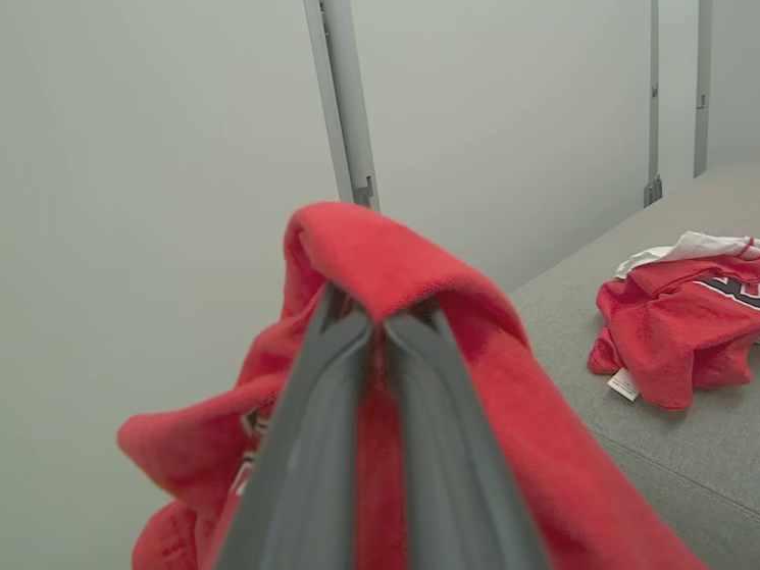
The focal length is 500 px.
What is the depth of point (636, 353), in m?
0.443
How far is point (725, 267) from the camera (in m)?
0.455
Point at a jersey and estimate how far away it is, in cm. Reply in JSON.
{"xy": [708, 328], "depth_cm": 41.6}
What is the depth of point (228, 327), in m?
0.669
